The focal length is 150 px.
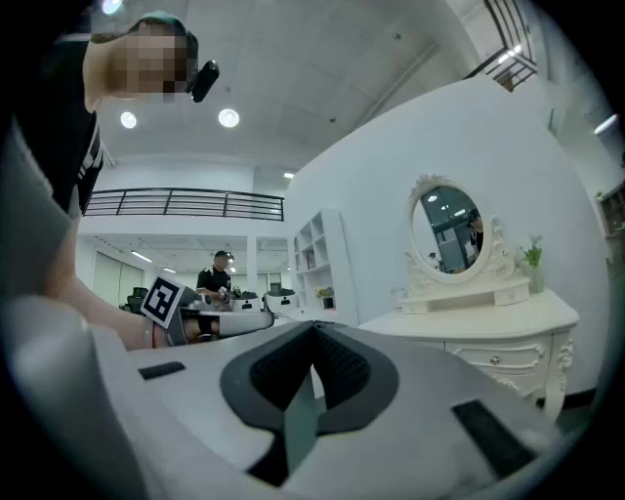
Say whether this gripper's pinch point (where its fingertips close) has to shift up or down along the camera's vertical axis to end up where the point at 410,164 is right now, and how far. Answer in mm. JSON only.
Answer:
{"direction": "up", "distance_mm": 706}

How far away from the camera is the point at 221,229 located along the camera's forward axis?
316.3cm

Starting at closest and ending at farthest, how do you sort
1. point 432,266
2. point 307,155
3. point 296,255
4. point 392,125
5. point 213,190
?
point 432,266 < point 392,125 < point 296,255 < point 213,190 < point 307,155

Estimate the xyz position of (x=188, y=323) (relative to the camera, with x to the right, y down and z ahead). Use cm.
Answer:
(-16.5, 10.3, 14.8)

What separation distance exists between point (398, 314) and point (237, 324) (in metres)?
1.045

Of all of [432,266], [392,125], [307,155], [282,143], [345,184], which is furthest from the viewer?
[307,155]

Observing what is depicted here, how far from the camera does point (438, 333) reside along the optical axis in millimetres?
428

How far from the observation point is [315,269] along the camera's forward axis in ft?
5.841

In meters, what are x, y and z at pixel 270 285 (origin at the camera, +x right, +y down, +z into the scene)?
(-1.669, 1.530, 5.496)

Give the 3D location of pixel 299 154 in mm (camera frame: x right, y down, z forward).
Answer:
(-498, -3359, 4875)

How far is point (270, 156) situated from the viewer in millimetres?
4655

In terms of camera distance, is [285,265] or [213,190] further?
[285,265]

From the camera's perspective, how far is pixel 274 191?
4.732 m

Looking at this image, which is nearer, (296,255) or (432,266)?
(432,266)

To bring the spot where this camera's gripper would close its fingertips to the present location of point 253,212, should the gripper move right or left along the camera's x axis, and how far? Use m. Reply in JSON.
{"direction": "left", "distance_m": 1.576}

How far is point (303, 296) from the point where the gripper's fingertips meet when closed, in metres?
2.200

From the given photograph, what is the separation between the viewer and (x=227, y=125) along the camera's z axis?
9.796ft

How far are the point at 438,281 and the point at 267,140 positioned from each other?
5.659 m

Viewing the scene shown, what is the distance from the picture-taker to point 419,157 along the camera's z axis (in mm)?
881

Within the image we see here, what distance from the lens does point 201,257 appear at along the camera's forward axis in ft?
13.637

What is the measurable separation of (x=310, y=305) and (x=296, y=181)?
272.8cm

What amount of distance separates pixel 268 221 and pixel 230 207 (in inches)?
42.48

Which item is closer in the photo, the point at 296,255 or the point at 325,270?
the point at 325,270

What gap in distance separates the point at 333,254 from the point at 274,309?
5.199 ft

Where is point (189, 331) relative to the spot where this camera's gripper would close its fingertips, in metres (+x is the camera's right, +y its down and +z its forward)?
(-0.151, 0.057, 0.034)

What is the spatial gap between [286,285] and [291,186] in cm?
365.7

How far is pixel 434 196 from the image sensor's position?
81.7 cm
